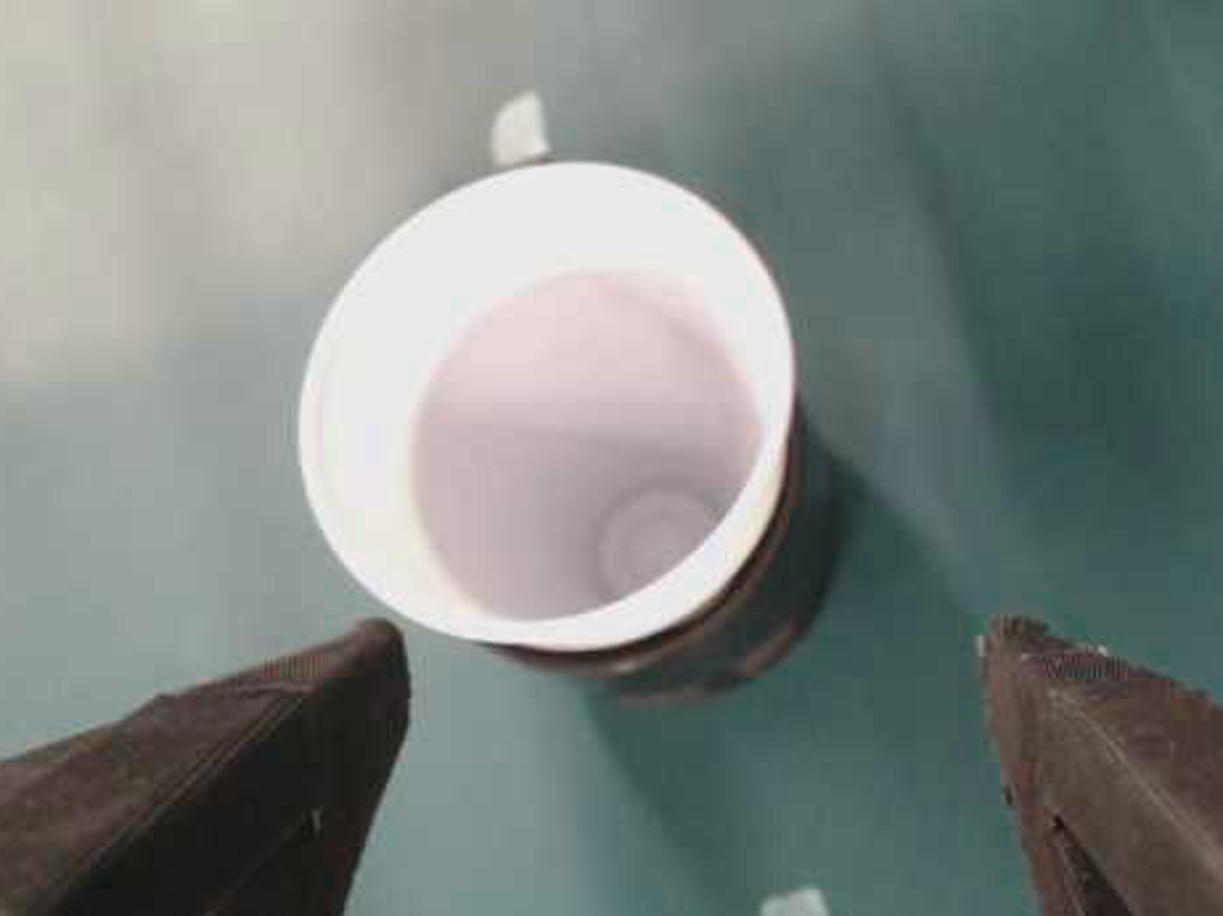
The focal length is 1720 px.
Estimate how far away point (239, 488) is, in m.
0.376
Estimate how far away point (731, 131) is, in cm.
36.7
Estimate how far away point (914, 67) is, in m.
0.361
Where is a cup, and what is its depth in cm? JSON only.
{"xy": [562, 461], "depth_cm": 33.1}
